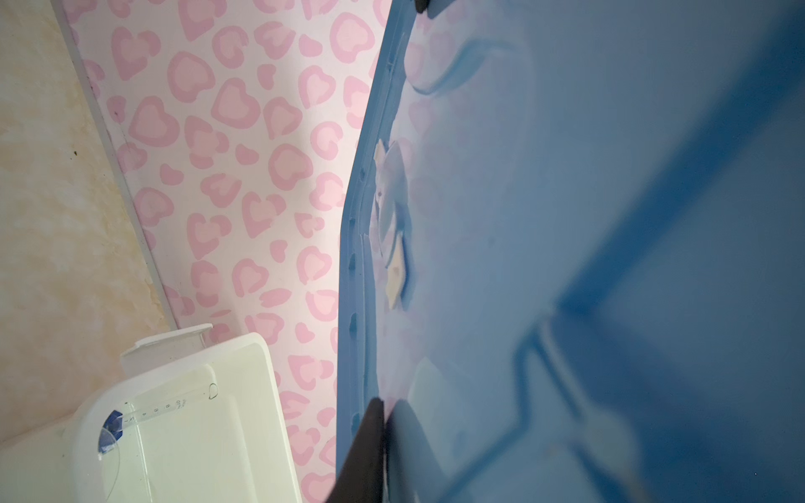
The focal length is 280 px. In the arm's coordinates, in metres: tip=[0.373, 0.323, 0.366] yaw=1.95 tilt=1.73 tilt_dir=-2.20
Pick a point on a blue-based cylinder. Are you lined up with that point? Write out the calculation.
Blue-based cylinder: at (143, 414)
Where the gripper would land if it went straight down: left of the image
Gap right in the image ≈ 0.009 m
Gap up in the image ≈ 0.279 m
Image right, in the arm's axes = (cos(yaw), sin(yaw)) = (cos(1.95), sin(1.95)) = (-0.370, 0.929)
Image up, in the arm's axes = (-sin(yaw), cos(yaw)) = (-0.929, -0.370)
Move = gap right × image right + gap up × image up = 0.009 × (-0.370, 0.929) + 0.279 × (-0.929, -0.370) = (-0.263, -0.095) m
Target = tip + move = (0.373, 0.323) + (-0.263, -0.095) = (0.110, 0.228) m
Distance to move = √((-0.263)² + (-0.095)²) = 0.280 m
Lined up (within 0.02 m)? 0.280 ≥ 0.02, so no
